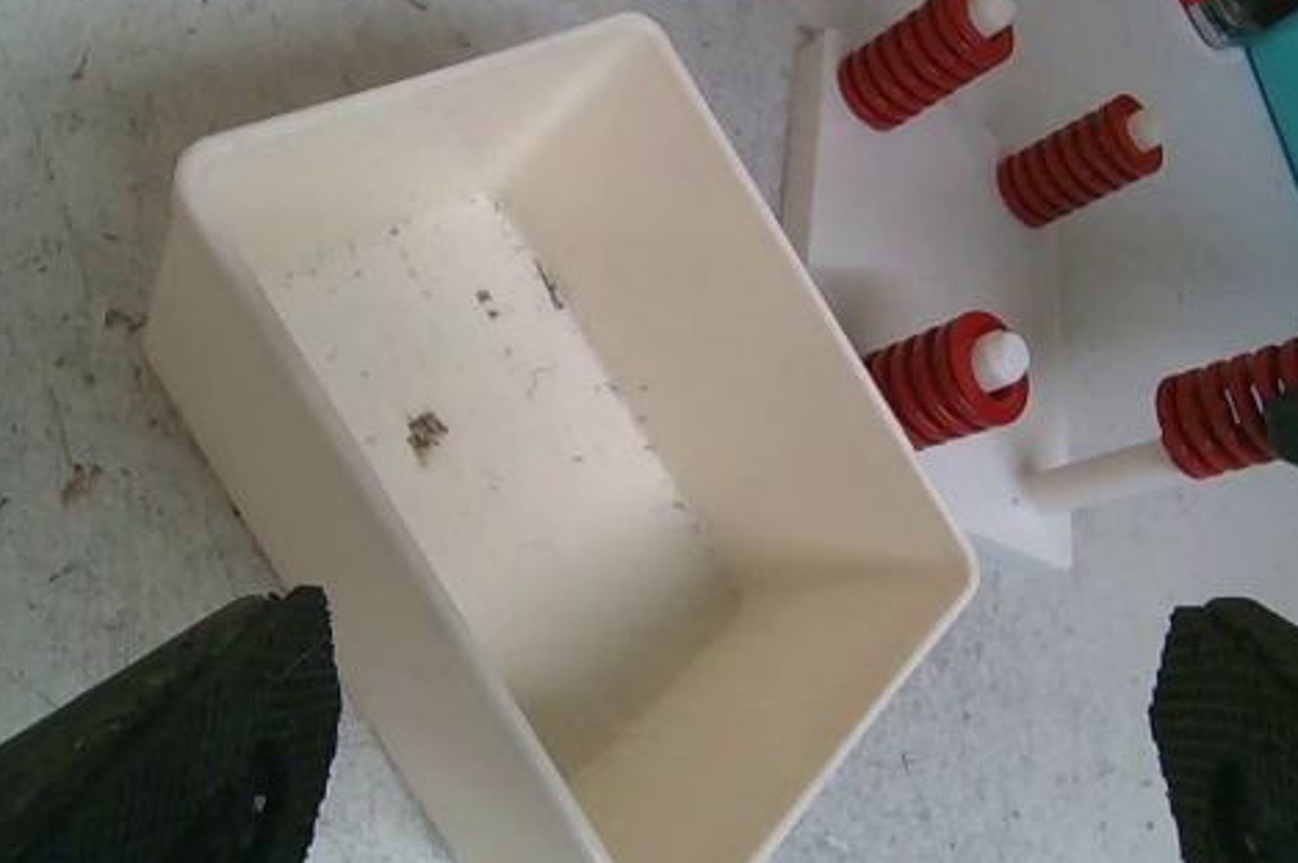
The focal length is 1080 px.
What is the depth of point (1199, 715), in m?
0.087
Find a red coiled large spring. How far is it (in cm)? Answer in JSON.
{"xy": [1097, 156], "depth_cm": 37.5}
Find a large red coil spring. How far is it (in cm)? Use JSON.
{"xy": [931, 53], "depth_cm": 34.1}
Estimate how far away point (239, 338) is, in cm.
16.5
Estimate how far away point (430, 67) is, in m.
0.280
